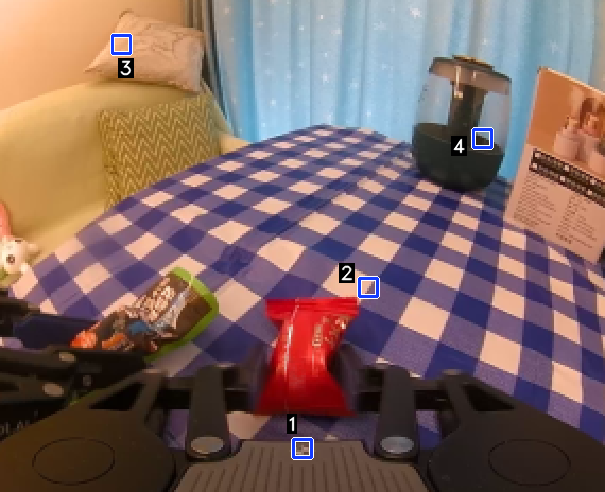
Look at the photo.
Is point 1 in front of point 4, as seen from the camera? Yes
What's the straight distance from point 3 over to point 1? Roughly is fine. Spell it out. One thousand three hundred fifteen millimetres
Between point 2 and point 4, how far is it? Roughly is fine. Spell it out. Two hundred eighty-two millimetres
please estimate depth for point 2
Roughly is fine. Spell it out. Two hundred fifteen millimetres
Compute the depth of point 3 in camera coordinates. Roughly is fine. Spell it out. Eight hundred seventy-eight millimetres
